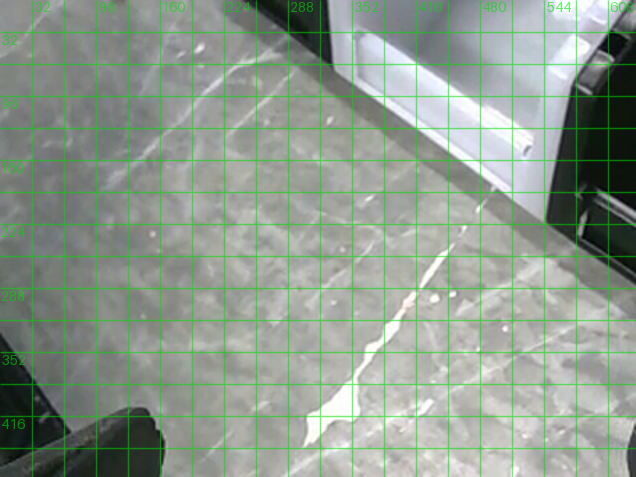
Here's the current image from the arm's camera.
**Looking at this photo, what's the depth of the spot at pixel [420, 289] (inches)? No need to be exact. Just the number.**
14

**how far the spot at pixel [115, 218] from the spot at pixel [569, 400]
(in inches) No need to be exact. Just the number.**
11

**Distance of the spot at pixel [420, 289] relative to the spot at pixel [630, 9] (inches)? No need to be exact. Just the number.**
6

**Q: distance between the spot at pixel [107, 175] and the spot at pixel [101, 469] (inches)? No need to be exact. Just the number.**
15

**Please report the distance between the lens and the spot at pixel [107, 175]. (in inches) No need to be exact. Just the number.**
19

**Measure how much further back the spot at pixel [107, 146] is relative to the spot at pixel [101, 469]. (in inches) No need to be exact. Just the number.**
14

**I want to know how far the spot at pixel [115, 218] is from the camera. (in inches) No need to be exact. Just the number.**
19

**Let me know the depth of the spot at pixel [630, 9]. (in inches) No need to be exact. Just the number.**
9

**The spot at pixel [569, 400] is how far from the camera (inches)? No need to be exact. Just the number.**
12

